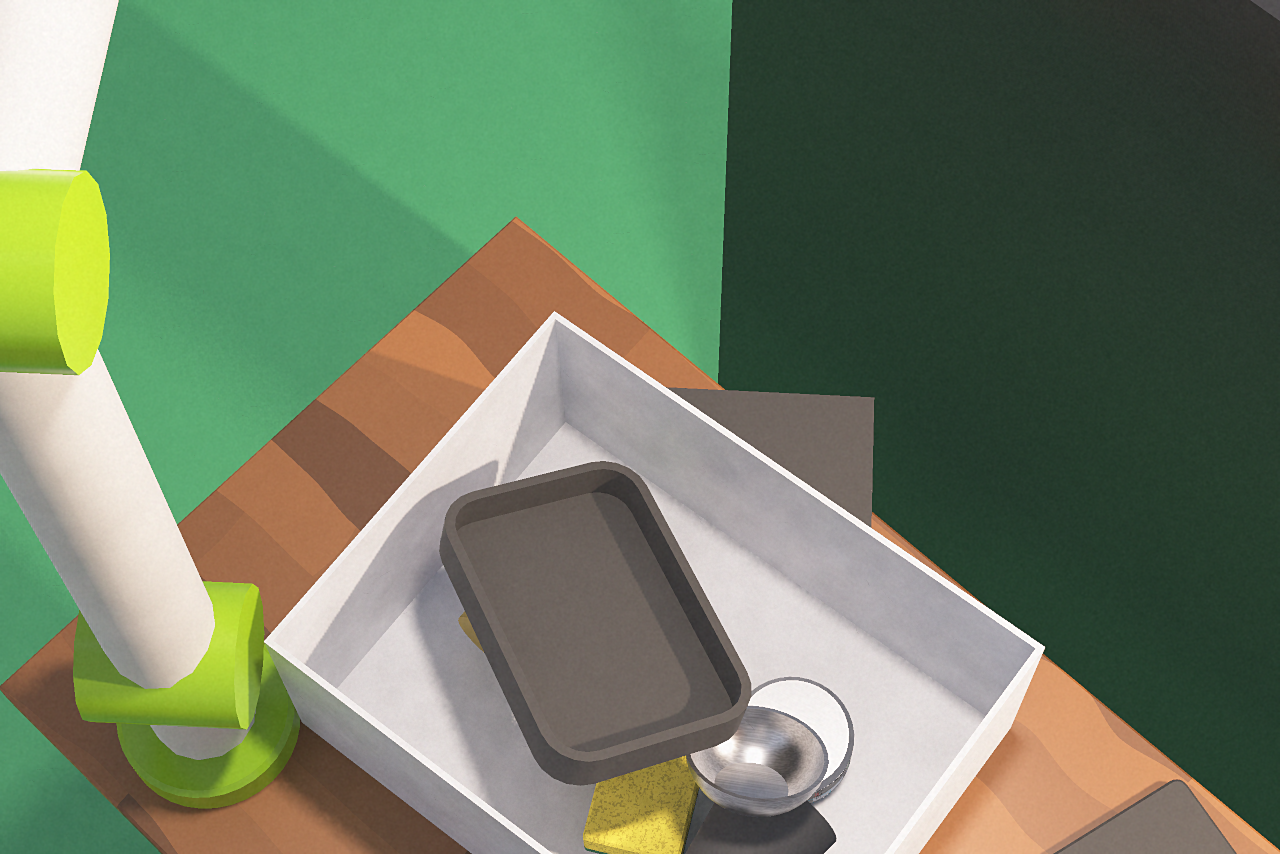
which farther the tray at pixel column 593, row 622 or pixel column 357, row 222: pixel column 357, row 222
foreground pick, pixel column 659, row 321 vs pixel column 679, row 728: pixel column 679, row 728
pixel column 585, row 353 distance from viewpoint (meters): 1.61
